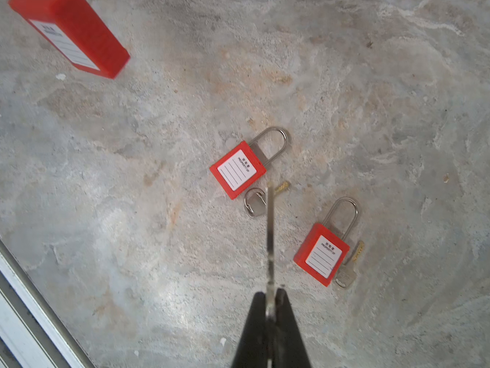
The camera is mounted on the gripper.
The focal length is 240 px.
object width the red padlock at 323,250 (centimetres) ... 4.3
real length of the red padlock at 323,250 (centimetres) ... 9.2
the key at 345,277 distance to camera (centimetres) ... 26.7
